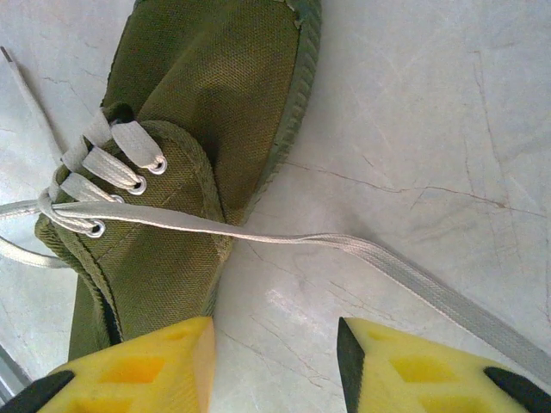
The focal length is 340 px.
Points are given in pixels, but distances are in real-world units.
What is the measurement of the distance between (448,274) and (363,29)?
108mm

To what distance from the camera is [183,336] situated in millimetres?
79

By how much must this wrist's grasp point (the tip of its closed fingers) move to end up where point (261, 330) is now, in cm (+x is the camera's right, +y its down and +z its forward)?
(-0.7, 2.9, 8.2)

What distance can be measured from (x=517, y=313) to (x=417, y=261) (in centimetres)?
3.9

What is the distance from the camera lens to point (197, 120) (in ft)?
0.422

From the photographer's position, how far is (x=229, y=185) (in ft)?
0.429

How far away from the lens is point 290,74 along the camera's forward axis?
12.5 centimetres

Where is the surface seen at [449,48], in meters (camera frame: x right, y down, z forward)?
(0.069, -0.061, 0.129)

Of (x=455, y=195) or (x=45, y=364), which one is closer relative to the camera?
(x=455, y=195)

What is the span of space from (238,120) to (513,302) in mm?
124

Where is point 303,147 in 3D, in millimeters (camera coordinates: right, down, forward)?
(15, -28, 158)

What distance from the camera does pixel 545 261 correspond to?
12.0 cm

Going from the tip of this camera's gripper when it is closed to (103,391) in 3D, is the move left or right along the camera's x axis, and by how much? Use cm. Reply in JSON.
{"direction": "left", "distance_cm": 3.1}

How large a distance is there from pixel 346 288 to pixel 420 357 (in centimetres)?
8.3

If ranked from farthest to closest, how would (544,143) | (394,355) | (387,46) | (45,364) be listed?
(45,364) > (387,46) > (544,143) > (394,355)

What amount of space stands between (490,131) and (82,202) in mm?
153

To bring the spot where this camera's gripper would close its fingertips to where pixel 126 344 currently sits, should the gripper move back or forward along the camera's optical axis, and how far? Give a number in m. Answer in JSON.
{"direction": "back", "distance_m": 0.019}

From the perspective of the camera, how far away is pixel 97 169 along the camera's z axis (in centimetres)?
12.4

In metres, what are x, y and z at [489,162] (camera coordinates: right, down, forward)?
(0.082, -0.017, 0.126)

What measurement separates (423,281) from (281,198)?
0.238ft

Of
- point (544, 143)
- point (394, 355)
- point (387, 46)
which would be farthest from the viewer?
point (387, 46)

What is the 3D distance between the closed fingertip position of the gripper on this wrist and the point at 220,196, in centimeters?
5.9

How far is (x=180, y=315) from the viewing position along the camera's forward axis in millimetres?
139

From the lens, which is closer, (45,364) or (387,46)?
(387,46)

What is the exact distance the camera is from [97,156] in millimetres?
125

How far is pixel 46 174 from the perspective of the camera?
0.247 meters

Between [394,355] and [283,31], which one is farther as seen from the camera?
[283,31]
